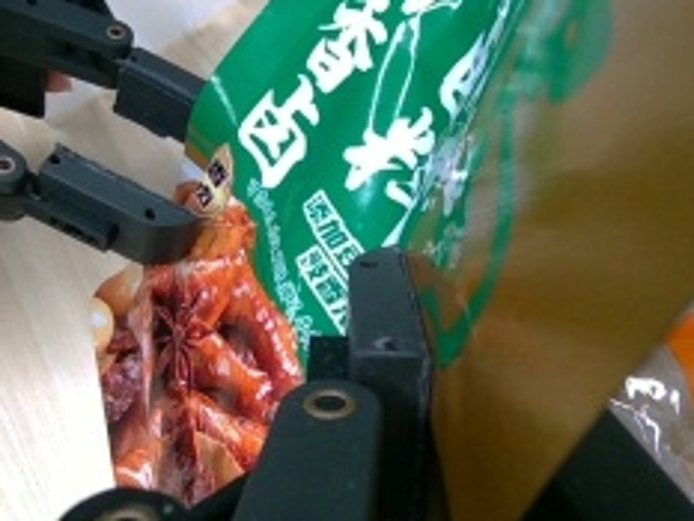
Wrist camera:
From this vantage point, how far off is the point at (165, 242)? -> 169 mm.
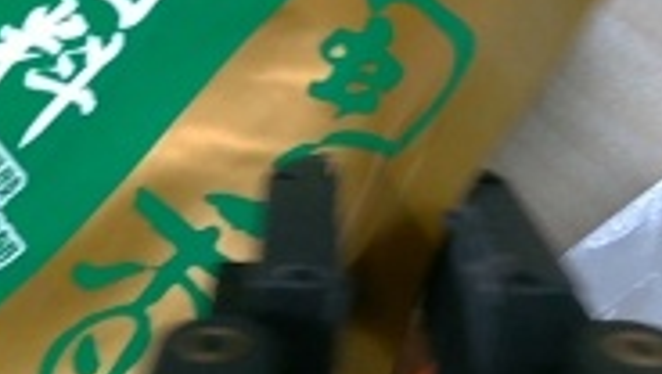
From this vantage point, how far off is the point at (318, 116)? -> 94 mm.
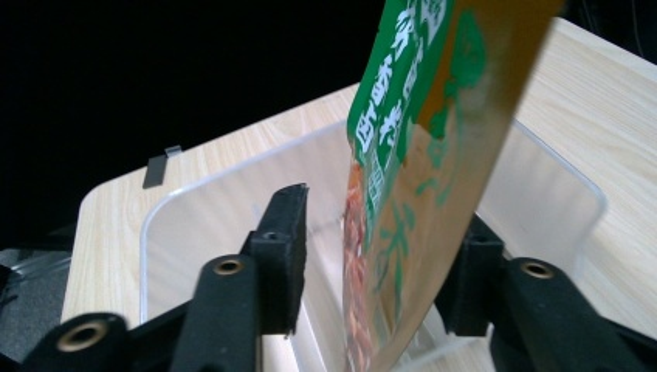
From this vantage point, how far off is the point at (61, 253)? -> 1135 mm.
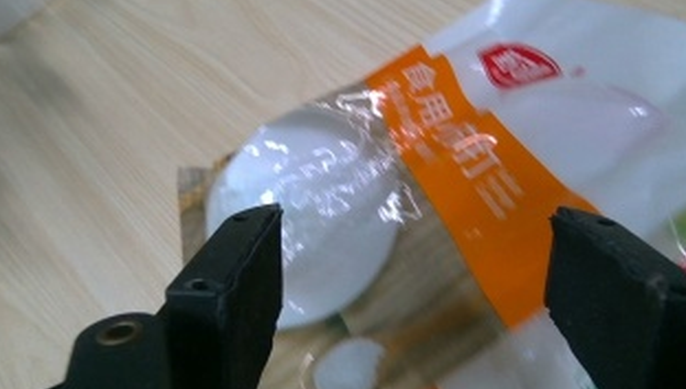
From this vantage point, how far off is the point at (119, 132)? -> 263 mm.
